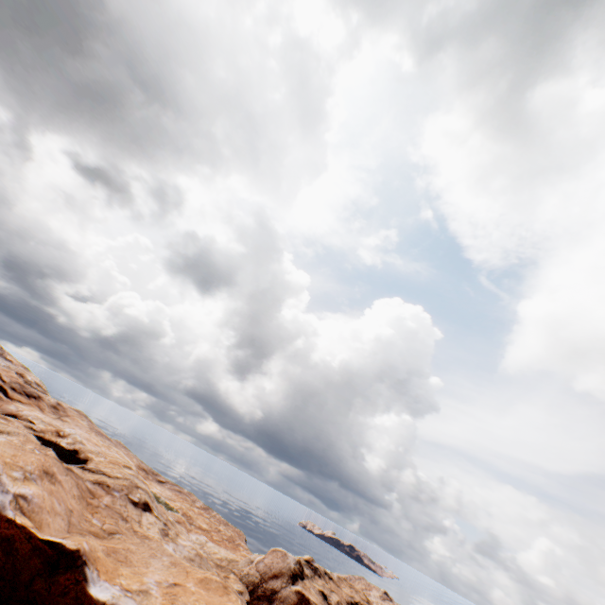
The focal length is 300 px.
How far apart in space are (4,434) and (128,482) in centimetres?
1291

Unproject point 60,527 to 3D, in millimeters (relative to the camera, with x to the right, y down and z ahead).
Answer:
(-16954, 15826, 21234)

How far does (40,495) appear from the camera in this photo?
20.9 metres

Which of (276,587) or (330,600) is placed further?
(330,600)

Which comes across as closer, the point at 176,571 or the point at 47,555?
the point at 47,555

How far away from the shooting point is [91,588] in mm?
17375

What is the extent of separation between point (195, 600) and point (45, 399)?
38.7 metres

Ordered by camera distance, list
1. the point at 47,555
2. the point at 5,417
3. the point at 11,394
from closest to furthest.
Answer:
the point at 47,555
the point at 5,417
the point at 11,394

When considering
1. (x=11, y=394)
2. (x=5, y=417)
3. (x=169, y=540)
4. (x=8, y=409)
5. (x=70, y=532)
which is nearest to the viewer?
(x=70, y=532)

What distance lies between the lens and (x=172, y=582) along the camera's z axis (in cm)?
2200

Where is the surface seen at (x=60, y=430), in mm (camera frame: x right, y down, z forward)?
(-28619, 15178, 35844)

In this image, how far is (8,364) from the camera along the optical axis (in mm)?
51281

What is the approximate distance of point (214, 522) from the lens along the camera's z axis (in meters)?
49.7

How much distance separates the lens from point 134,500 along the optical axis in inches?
1204

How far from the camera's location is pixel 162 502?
1770 inches

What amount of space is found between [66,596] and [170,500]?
34.7 m

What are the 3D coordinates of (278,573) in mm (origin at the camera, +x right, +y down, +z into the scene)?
(-2841, 31923, 35656)

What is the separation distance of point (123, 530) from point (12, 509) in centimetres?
1098

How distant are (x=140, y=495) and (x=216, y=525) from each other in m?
23.7

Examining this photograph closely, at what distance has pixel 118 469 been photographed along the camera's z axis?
3394 centimetres

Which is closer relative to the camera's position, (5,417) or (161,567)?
(161,567)

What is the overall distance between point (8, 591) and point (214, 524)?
3695 centimetres

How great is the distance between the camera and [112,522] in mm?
26406
